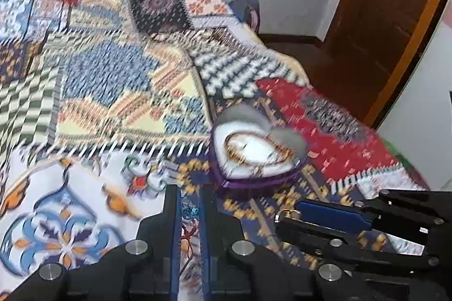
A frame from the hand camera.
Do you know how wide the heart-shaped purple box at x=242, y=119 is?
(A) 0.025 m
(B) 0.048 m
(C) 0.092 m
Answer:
(C) 0.092 m
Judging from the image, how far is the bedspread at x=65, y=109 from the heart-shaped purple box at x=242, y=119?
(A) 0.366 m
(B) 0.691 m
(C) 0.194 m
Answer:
(C) 0.194 m
